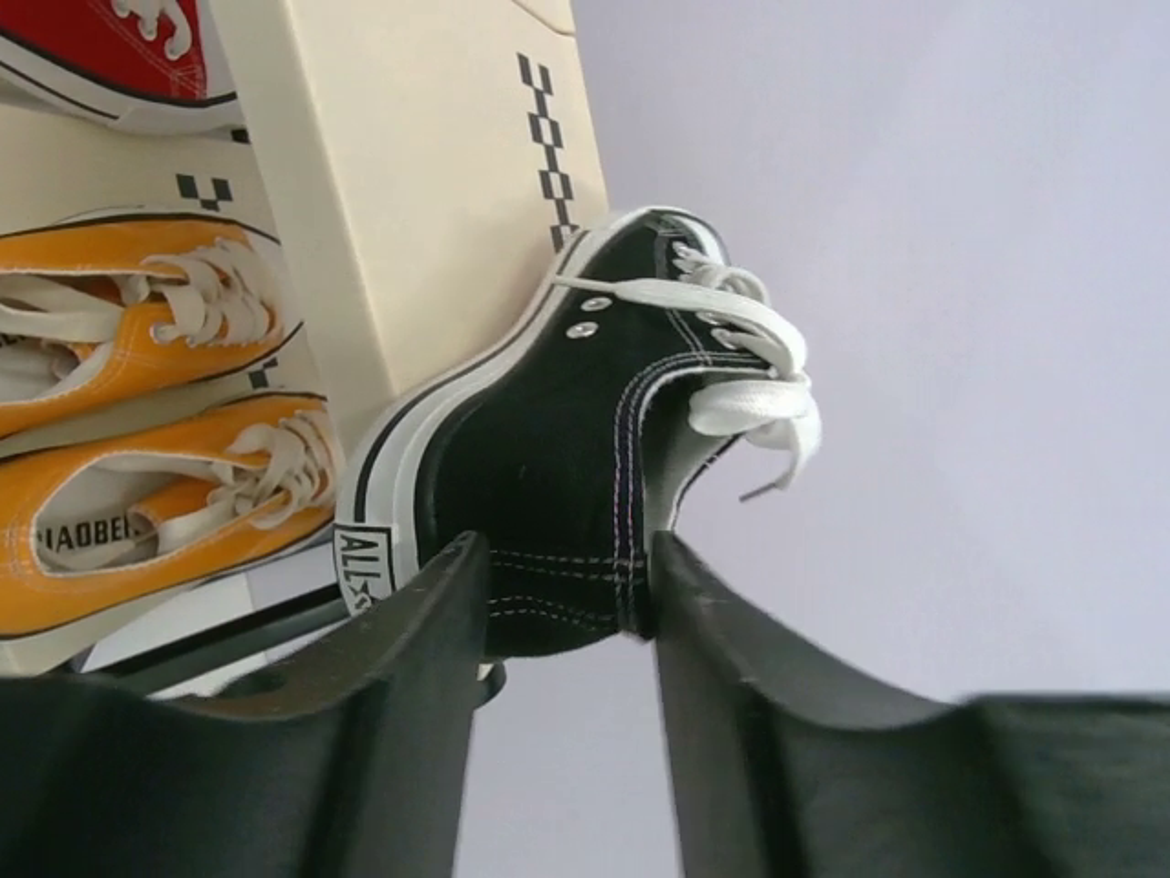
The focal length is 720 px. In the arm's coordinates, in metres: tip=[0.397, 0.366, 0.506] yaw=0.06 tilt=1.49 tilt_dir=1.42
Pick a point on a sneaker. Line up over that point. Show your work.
Sneaker: at (562, 447)
Going straight down, the gripper lands at: (566, 542)
Error right in the picture: about -0.003 m
Error up in the picture: about 0.021 m
Picture right, in the arm's axes = (cos(yaw), sin(yaw)) = (cos(0.06), sin(0.06)) = (0.998, 0.060)
Picture up, in the arm's axes = (-sin(yaw), cos(yaw)) = (-0.060, 0.998)
Move = error right * picture right + error up * picture up = -0.003 * (0.998, 0.060) + 0.021 * (-0.060, 0.998) = (-0.004, 0.021) m
Target = tip + move = (0.397, 0.366) + (-0.004, 0.021) = (0.393, 0.387) m
Distance to move = sqrt((-0.004)^2 + 0.021^2) = 0.021 m
Lined up before the move (within 0.02 m)? 0.021 >= 0.02, so no
